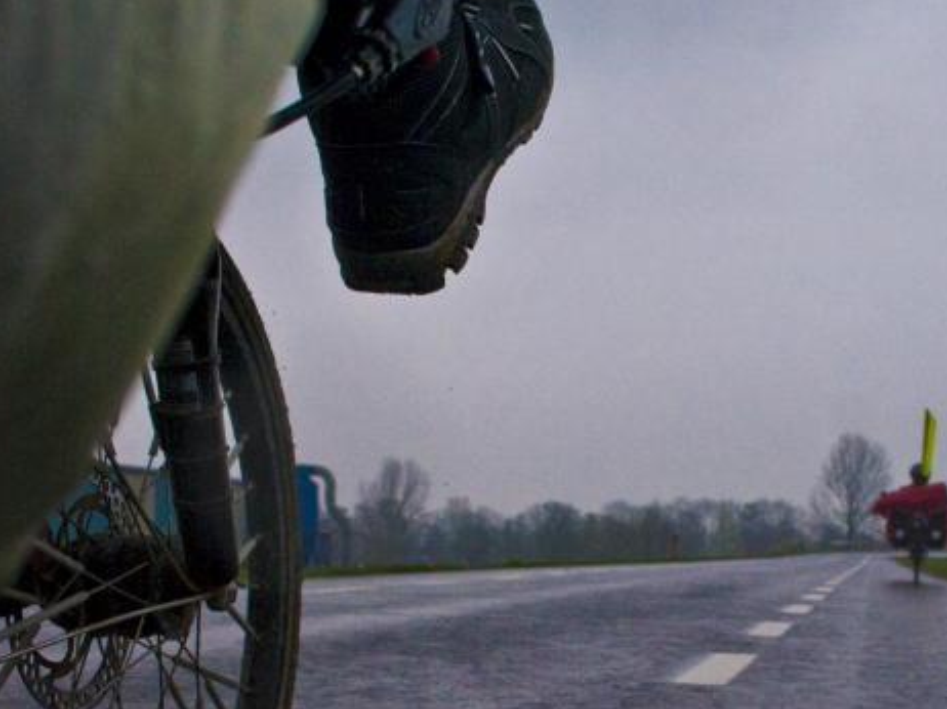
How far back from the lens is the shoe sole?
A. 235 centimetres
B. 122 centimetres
B.
